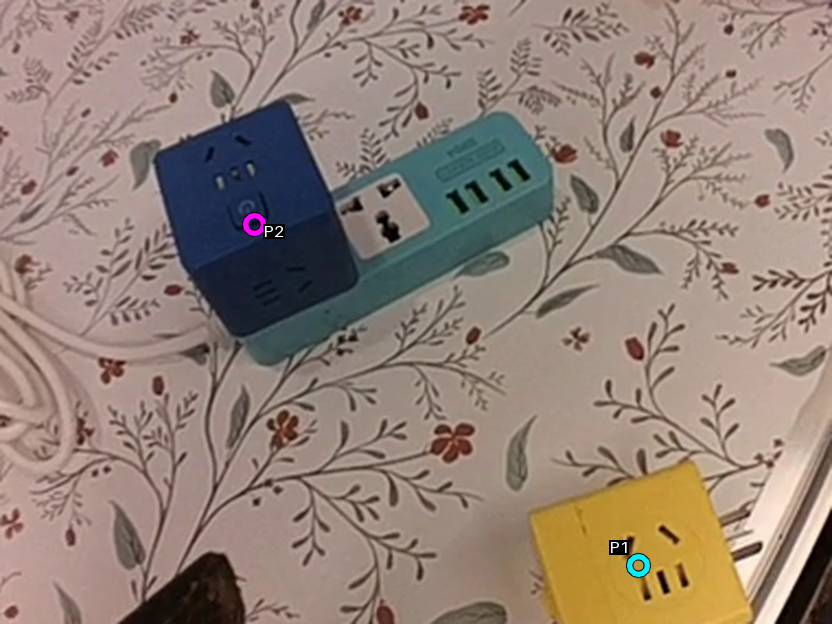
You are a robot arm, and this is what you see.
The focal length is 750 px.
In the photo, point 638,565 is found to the right of the gripper.
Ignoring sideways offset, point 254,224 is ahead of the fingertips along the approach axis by 16 cm.
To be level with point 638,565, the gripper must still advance 9 cm.
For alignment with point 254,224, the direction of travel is left.
